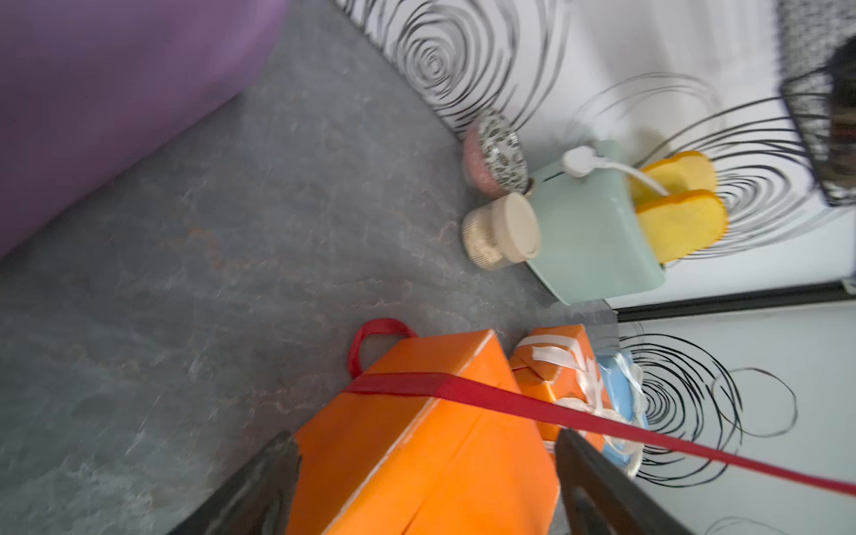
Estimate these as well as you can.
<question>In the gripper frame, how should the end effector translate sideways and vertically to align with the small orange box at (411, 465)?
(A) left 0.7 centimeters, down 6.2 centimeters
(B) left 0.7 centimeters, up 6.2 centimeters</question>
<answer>(A) left 0.7 centimeters, down 6.2 centimeters</answer>
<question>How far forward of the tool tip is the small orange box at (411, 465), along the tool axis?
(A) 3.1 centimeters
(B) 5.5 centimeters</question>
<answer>(A) 3.1 centimeters</answer>
